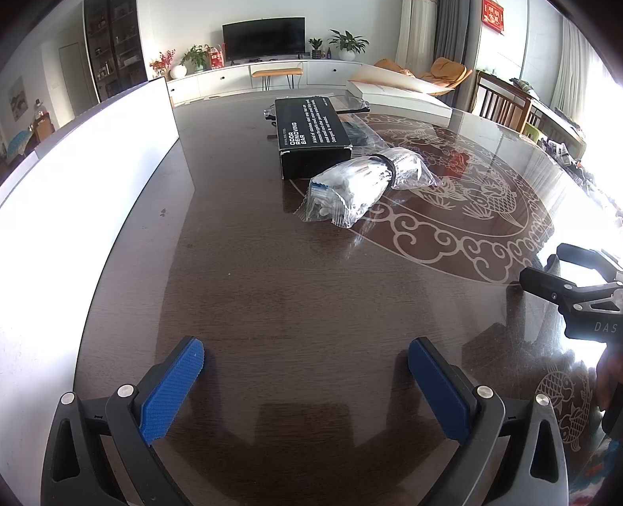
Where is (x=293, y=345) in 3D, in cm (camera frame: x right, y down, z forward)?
(-0.9, 4.7, 11.8)

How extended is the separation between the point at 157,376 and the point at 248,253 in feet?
0.328

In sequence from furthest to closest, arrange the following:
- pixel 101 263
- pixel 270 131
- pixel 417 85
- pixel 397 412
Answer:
pixel 417 85 → pixel 270 131 → pixel 101 263 → pixel 397 412

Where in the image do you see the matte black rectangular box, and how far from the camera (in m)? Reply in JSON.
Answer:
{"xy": [311, 134], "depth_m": 0.192}

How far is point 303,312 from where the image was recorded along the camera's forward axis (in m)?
0.130

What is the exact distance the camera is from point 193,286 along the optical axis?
0.138 m

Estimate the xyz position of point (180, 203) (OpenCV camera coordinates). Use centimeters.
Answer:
(-11.7, -4.5, 19.2)

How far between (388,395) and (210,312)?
0.107 meters

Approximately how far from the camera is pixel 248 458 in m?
0.079

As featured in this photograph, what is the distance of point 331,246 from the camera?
16.0 centimetres

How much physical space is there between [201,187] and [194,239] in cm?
7.0

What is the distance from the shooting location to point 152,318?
0.123 m

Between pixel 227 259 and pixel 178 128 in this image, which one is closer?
pixel 227 259

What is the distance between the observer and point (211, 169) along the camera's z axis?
227 mm

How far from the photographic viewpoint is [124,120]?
154 mm

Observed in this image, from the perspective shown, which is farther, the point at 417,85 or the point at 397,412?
the point at 417,85

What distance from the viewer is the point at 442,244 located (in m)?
0.167

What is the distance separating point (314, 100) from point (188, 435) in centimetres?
30.3
